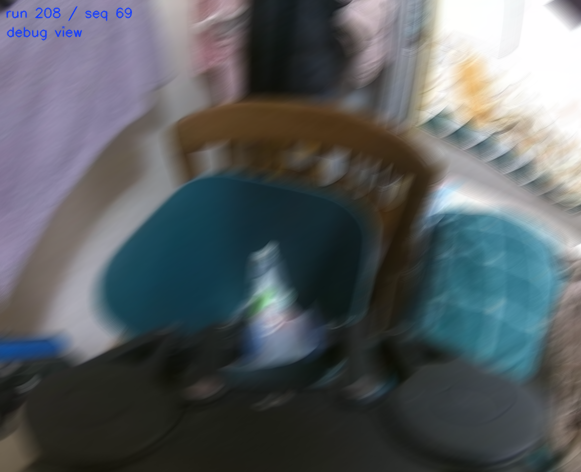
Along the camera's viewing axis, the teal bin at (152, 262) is 237 millimeters out.
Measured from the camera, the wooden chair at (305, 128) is 371 millimeters away.
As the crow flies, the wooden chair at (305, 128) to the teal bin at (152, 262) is 279 millimeters.
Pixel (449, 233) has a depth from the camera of 447 millimeters.
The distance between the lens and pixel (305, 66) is 579 millimeters.
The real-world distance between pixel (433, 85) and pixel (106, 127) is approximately 1361 millimeters.
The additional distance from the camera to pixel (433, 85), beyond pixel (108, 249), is 316 millimeters.
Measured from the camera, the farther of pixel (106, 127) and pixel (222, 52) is pixel (222, 52).
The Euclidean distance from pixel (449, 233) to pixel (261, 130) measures 383 millimeters.
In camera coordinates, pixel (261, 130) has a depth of 387 millimeters.
